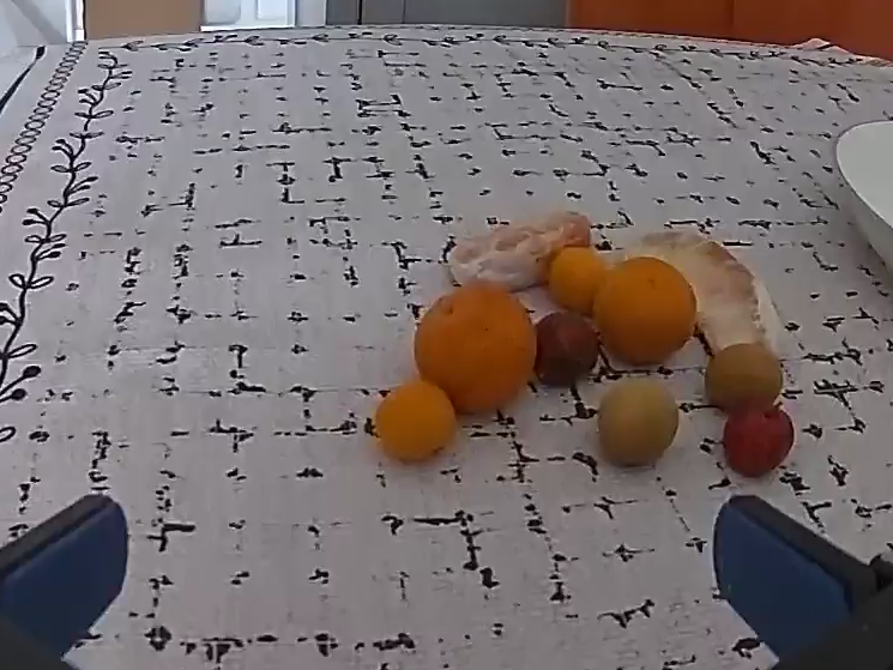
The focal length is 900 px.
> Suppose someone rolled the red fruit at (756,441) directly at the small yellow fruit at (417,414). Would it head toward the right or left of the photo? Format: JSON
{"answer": "left"}
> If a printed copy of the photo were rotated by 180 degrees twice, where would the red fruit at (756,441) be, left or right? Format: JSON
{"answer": "right"}
